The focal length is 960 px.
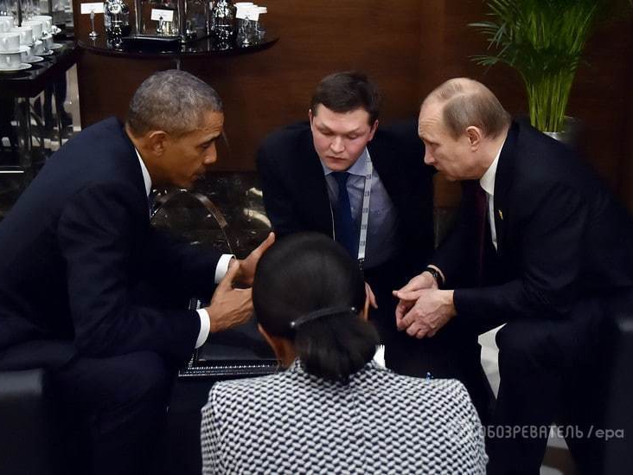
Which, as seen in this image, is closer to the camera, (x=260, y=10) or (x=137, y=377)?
(x=137, y=377)

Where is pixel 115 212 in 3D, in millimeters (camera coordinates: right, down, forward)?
(-488, -61, 2336)

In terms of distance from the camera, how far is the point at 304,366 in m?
1.56

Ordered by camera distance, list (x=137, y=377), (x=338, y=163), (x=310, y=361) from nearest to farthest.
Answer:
1. (x=310, y=361)
2. (x=137, y=377)
3. (x=338, y=163)

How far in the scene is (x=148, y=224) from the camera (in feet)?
8.33

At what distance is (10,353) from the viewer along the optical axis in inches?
94.3

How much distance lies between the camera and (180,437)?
265 centimetres

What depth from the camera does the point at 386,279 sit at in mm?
3178

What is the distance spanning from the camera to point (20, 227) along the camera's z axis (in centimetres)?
240

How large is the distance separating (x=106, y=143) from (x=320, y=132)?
695 mm

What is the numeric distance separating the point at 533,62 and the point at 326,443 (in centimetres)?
336

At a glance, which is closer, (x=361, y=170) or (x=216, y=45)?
(x=361, y=170)

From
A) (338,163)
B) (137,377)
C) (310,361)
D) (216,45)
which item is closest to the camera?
(310,361)

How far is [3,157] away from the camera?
222 inches

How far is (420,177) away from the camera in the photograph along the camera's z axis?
122 inches

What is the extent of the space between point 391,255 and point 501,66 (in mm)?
2293

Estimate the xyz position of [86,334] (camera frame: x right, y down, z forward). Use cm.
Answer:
(-55, 23, 231)

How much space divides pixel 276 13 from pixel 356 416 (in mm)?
4469

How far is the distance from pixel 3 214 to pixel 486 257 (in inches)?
120

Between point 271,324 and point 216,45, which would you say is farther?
point 216,45

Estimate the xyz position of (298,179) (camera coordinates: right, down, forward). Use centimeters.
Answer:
(-6, -18, 305)

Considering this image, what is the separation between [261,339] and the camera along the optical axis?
280cm

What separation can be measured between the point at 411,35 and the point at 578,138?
1351 mm
